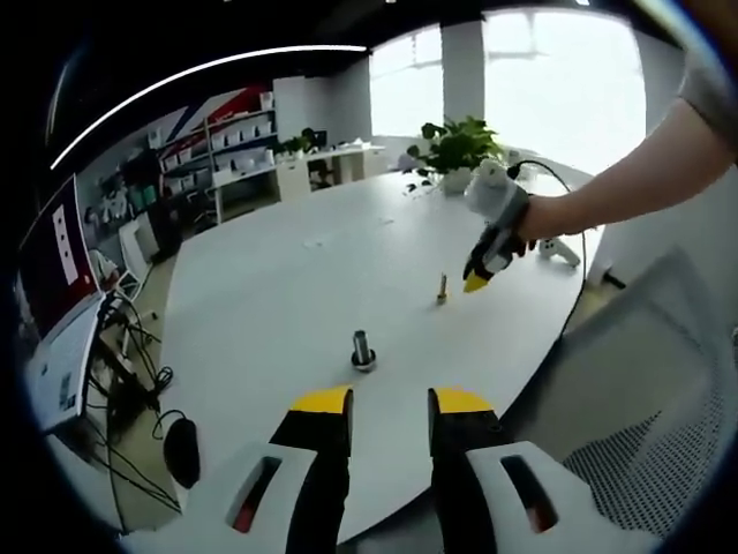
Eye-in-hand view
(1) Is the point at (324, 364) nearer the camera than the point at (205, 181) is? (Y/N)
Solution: Y
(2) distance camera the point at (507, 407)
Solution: 0.261 meters
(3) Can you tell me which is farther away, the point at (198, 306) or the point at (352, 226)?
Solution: The point at (352, 226)
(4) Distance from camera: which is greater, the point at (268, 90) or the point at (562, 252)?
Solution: The point at (268, 90)
